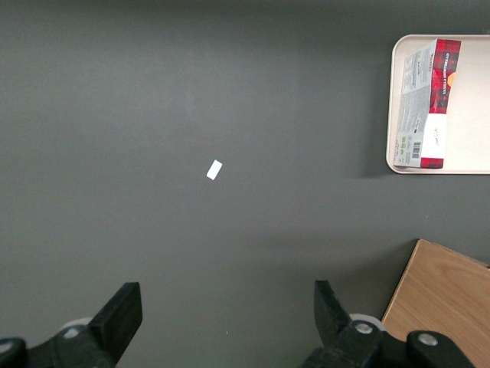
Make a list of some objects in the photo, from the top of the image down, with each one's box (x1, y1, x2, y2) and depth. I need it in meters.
- beige plastic tray: [386, 34, 490, 174]; 0.597 m
- red and white package: [394, 39, 461, 169]; 0.492 m
- small white rectangle: [421, 113, 447, 159]; 0.494 m
- small white rectangle: [207, 160, 223, 180]; 0.599 m

